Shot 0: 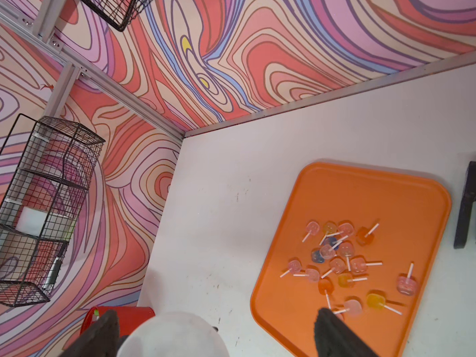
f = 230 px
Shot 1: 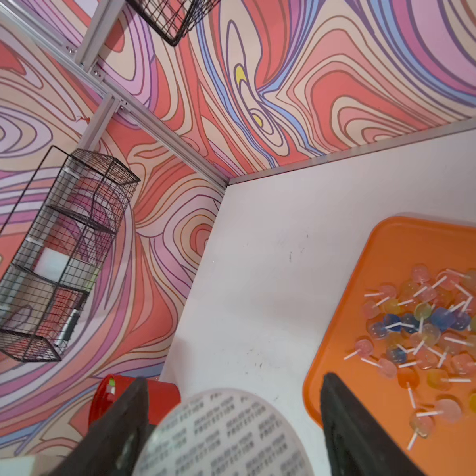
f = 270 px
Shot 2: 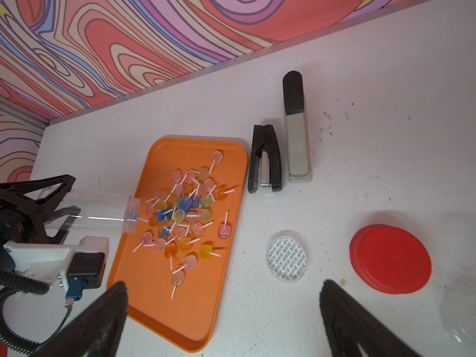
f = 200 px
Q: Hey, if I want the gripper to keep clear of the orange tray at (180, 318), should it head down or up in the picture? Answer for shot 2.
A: up
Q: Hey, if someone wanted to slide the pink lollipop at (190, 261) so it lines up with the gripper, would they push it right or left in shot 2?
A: right
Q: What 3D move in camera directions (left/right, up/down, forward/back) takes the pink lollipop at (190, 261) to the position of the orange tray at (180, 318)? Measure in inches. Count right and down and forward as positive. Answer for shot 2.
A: -0.5, 3.0, -0.6
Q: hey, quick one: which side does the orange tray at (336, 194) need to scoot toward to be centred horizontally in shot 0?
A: left
